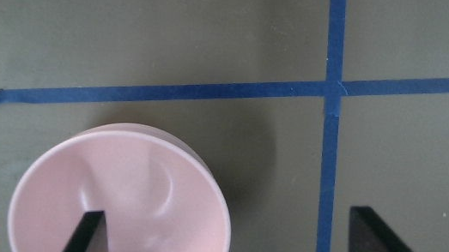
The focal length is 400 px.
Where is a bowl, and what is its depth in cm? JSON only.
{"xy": [122, 210], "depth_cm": 27.0}
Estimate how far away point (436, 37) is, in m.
0.24
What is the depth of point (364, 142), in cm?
25.9
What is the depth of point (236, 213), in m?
0.27
